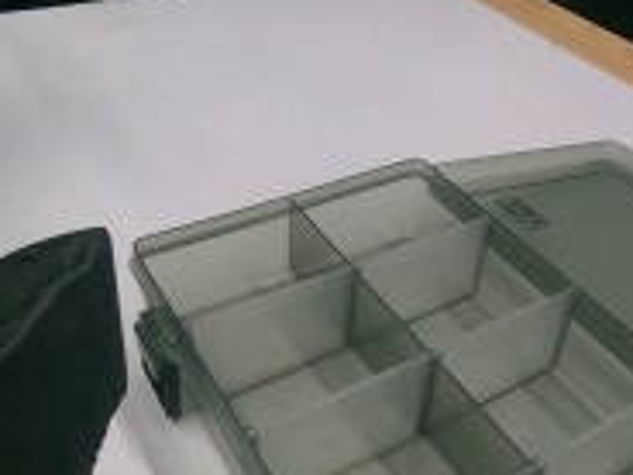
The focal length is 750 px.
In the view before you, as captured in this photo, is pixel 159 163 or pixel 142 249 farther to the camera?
pixel 159 163

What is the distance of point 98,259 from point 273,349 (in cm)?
19.1

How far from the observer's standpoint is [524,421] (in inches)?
10.38

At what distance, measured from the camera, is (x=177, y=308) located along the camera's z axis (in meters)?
0.30

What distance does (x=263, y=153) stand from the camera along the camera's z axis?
40.3cm

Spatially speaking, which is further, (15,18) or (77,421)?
(15,18)

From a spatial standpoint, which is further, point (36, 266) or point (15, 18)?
point (15, 18)

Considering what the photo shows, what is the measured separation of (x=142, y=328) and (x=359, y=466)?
8.5cm

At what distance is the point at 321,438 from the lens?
22.8cm

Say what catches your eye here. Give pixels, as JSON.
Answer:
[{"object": "box", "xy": [473, 380]}]

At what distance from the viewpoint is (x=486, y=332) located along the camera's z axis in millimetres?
244

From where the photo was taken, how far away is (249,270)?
309 millimetres

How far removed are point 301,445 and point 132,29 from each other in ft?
1.23

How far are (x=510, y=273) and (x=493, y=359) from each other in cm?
5.3

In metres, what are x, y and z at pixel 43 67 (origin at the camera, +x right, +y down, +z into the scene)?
(-0.165, -0.104, 0.470)

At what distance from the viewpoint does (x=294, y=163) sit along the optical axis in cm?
39.6

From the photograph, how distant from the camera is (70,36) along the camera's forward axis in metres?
0.51

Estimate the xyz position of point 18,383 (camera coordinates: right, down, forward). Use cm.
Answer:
(-2.6, 1.3, 6.8)
